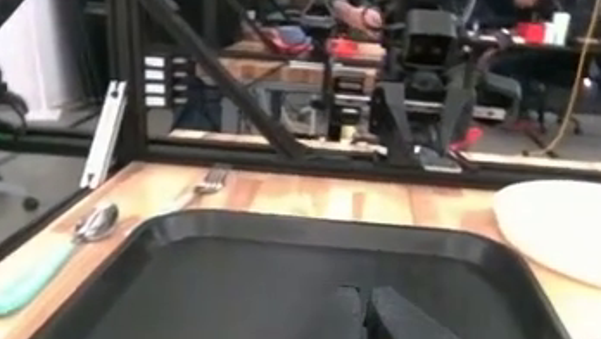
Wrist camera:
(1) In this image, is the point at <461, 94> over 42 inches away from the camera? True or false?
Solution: false
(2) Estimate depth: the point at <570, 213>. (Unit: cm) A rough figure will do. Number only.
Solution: 67
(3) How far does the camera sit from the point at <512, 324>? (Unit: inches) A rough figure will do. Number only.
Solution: 17
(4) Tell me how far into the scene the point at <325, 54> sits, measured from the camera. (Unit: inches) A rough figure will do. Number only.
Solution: 73
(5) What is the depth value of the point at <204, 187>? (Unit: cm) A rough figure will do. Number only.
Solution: 69
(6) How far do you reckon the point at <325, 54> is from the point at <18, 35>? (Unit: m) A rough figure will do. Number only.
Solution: 2.73
